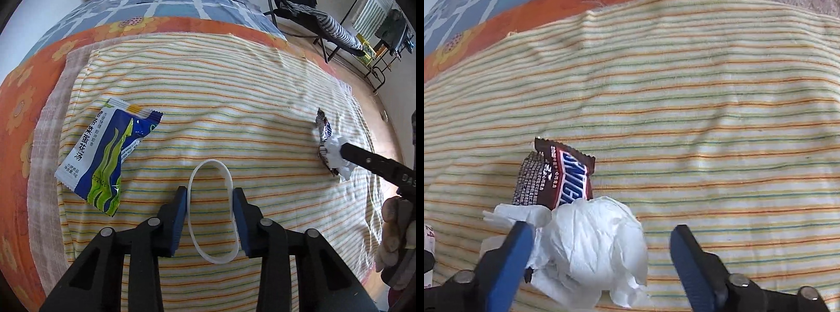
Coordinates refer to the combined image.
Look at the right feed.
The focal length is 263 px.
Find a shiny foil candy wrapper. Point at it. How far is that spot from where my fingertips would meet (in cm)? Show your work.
Where the fingertips would meet: pixel (599, 229), depth ≈ 12.9 cm
Shiny foil candy wrapper: pixel (561, 179), depth ≈ 14.4 cm
Ahead = object depth - fingertip depth = 14.4 - 12.9 = 1.5 cm
Right of the fingertips ≈ -2.1 cm
Down from the fingertips ≈ -2.4 cm
Straight-line distance = sqrt(ahead^2 + right^2 + down^2) = sqrt(1.5^2 + (-2.1)^2 + (-2.4)^2) = 3.5 cm
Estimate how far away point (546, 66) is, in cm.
22.7
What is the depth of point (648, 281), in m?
0.129
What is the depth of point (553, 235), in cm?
11.0
